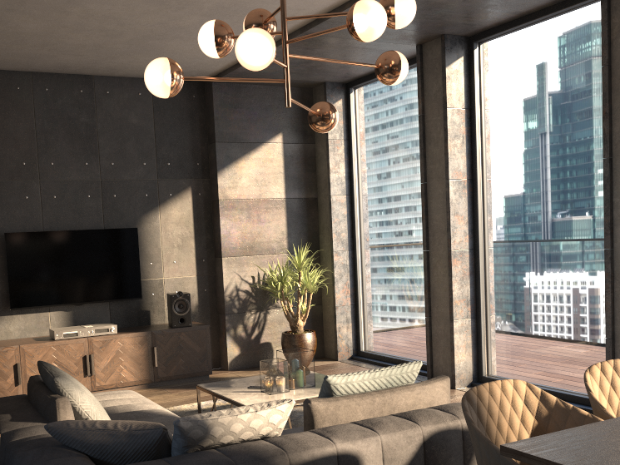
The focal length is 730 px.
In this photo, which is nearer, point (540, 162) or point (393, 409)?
point (393, 409)

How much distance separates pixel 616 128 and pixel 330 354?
4.19 metres

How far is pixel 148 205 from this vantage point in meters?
7.51

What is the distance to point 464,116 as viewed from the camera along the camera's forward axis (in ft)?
21.1

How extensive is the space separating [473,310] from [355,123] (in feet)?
8.62

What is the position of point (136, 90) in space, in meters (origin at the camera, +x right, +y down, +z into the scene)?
(-1.75, -1.42, 7.49)

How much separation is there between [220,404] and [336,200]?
287 cm

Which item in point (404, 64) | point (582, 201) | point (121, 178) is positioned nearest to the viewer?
point (404, 64)

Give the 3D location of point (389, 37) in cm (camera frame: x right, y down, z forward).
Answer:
(66, -162, 635)

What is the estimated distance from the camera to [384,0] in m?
3.74

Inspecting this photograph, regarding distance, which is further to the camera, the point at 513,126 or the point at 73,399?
the point at 513,126

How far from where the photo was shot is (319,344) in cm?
825

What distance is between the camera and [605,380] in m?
2.92

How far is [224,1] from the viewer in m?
5.29

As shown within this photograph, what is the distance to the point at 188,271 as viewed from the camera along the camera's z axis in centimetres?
770

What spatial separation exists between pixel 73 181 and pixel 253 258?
2.00 meters

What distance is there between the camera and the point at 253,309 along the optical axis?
7847 millimetres

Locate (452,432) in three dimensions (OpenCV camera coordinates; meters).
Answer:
(0.61, 0.85, 3.09)

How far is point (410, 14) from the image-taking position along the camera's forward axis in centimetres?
374

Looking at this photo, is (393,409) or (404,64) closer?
(393,409)

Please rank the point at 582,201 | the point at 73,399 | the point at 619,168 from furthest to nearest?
the point at 582,201 → the point at 619,168 → the point at 73,399

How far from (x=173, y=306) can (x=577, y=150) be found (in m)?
3.88

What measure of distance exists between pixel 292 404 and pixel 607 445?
1.27 meters
